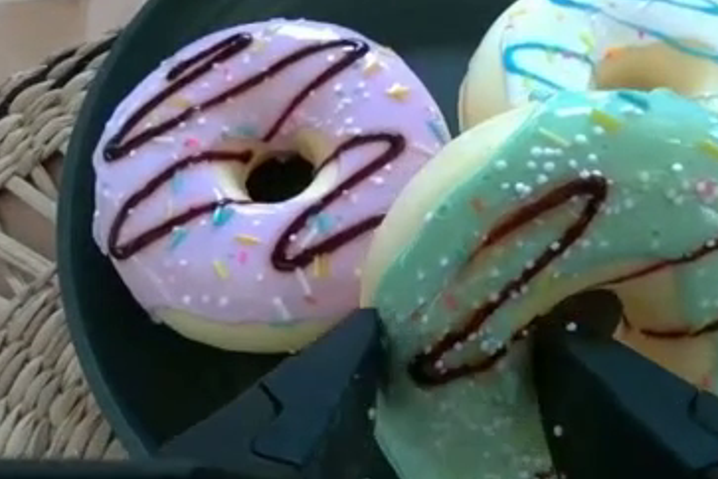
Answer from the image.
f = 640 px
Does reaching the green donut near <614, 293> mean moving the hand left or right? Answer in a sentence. Measured against the claw, the green donut near <614, 293> lies right.
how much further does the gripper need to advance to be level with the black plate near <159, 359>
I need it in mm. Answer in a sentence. Along where the gripper points, the separation between its tips and the black plate near <159, 359> is 25 mm.
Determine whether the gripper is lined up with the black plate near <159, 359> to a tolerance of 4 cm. nope
